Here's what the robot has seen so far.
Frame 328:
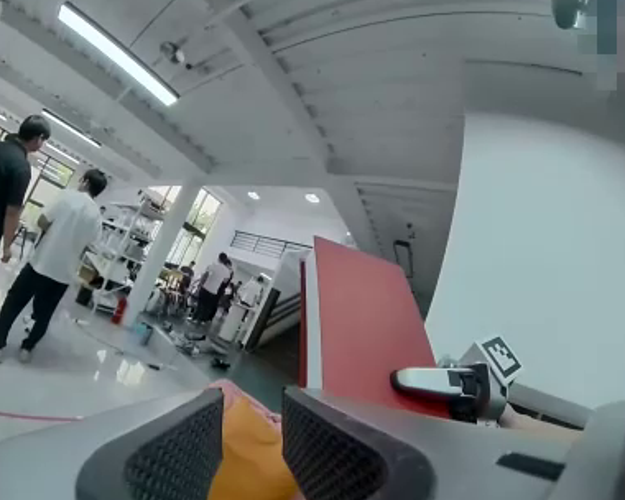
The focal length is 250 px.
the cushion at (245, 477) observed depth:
0.54 metres
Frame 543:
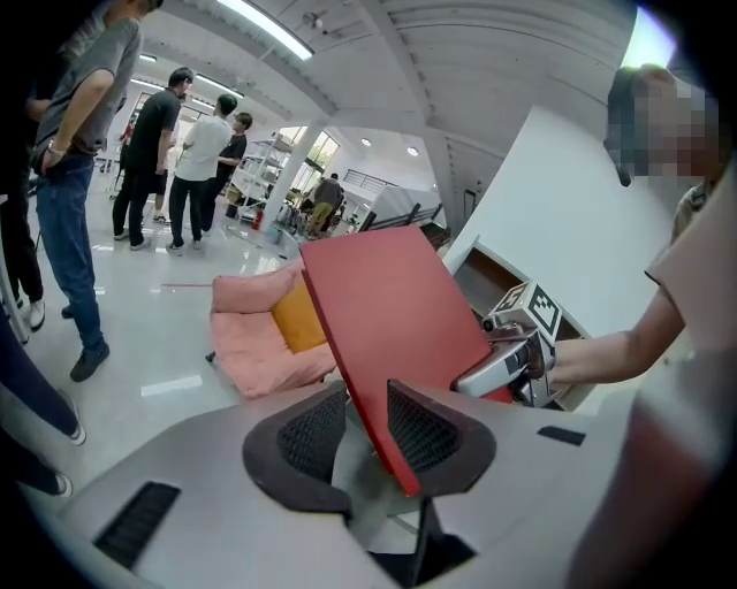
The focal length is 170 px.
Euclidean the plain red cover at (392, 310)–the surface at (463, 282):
0.77 metres
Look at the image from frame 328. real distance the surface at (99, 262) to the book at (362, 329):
4.65 metres
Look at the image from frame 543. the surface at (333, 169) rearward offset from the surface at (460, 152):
3.29 metres
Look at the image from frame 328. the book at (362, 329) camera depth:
0.30 metres
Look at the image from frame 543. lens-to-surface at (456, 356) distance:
0.18 metres
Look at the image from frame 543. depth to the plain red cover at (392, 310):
0.18 metres
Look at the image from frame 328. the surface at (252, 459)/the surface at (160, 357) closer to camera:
The surface at (252, 459)
